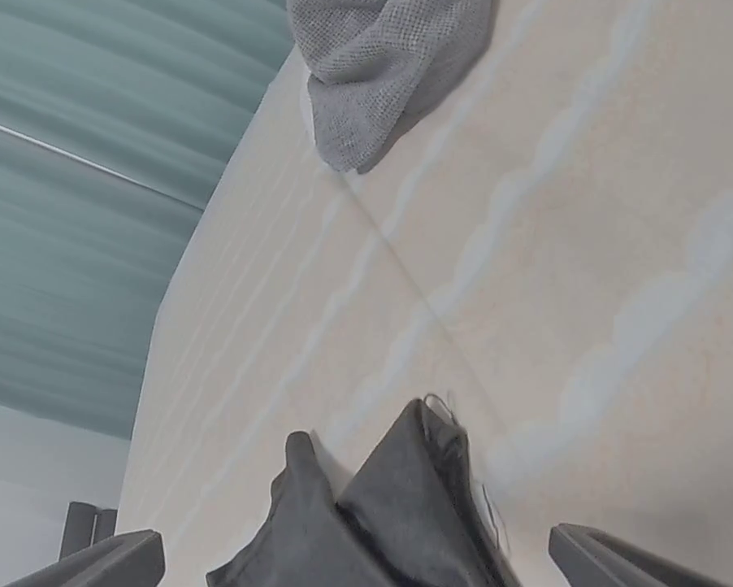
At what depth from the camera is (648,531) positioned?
0.082 metres

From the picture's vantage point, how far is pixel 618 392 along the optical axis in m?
0.104

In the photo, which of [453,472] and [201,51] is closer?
[453,472]

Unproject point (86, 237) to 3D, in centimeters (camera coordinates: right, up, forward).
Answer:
(-114.6, 24.6, 152.6)

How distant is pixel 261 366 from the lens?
33.2cm

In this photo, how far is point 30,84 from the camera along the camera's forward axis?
1147 mm

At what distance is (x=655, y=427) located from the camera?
0.092m

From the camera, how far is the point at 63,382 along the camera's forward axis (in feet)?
6.329

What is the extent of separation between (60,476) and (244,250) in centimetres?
233.1

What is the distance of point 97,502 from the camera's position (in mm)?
1939

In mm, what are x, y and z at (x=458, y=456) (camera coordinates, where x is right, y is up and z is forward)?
(32, -56, 138)

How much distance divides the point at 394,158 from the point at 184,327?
23.49 inches

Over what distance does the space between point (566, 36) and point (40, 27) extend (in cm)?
167.9

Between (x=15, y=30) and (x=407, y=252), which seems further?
(x=15, y=30)

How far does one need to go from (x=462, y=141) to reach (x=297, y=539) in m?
0.217

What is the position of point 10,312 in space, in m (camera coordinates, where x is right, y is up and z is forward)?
(-1.680, -0.061, 1.608)

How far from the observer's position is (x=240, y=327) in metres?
0.421

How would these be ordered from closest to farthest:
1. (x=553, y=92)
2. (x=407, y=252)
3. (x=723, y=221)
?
(x=723, y=221) → (x=553, y=92) → (x=407, y=252)

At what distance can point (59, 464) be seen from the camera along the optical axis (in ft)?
6.344

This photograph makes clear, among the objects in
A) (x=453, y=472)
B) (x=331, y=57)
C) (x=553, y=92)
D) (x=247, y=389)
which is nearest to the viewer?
(x=453, y=472)

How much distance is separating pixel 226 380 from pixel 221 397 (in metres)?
0.018

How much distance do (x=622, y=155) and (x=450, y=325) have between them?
9.0cm

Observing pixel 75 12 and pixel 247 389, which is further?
pixel 75 12
